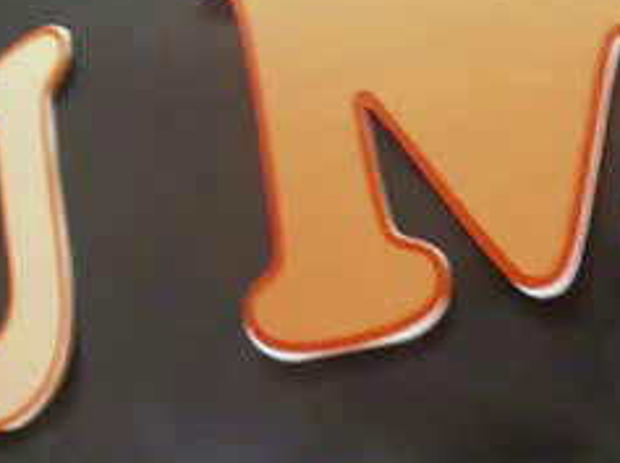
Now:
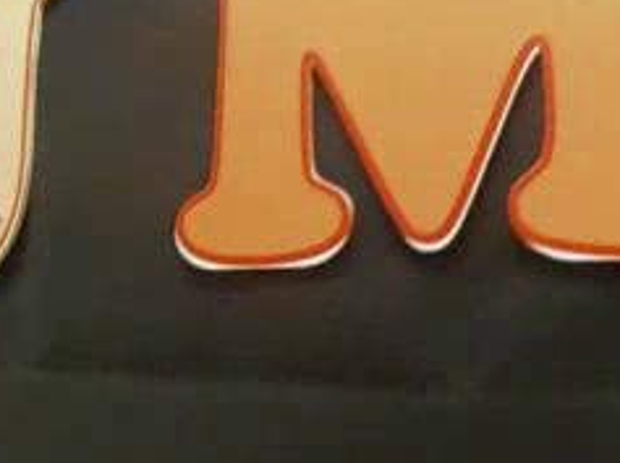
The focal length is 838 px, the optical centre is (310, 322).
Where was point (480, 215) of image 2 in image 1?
[598, 243]
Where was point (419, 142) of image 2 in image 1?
[509, 171]
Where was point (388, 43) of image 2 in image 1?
[447, 64]
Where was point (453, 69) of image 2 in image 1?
[529, 80]
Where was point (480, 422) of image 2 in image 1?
out of view
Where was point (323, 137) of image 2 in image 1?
[395, 185]
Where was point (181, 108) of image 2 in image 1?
[227, 181]
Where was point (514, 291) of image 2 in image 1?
out of view
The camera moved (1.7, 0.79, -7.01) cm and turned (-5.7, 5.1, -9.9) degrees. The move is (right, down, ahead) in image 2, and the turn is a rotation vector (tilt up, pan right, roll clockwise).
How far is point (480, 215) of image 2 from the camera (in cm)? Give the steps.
Match in image 1: (598, 243)
Lens distortion: too large to triangulate
Estimated depth ≈ 43.7 cm
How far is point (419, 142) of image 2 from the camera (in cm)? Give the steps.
Match in image 1: (509, 171)
Lens distortion: too large to triangulate
Estimated depth ≈ 45.0 cm
